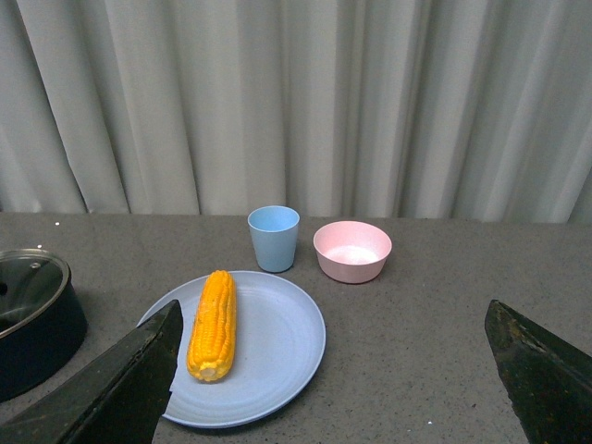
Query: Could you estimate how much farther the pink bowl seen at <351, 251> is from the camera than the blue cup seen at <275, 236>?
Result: 0.084 metres
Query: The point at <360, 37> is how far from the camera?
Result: 0.596 metres
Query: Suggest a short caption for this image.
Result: Tabletop with dishes and food
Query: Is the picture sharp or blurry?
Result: Sharp and clear
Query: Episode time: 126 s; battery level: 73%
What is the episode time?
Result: The episode time is 126 s.
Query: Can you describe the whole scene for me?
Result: A dark grey tabletop stands in front of a pale grey curtain. On it are an ear of corn on a light blue plate, a blue cup, a pink bowl and a dark pot with a lid at the left edge. Dark gripper parts show at the lower left and right.
